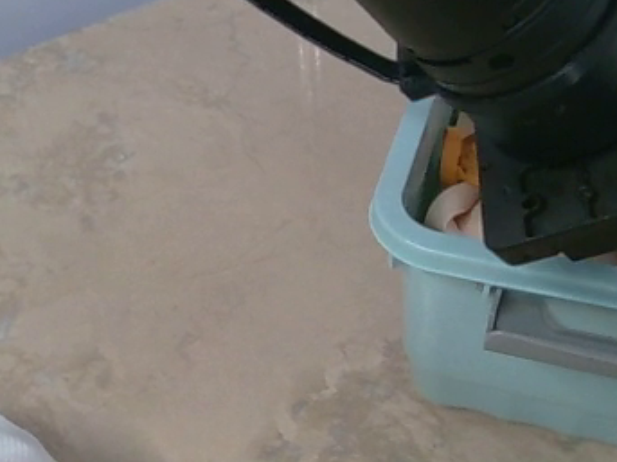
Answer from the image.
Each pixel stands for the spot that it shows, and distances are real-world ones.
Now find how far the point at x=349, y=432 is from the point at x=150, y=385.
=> Just about 119 millimetres.
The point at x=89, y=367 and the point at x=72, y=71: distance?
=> Close to 342 millimetres.
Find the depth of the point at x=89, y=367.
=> Approximately 413 millimetres.
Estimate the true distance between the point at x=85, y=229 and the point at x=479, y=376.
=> Roughly 300 millimetres in a straight line.
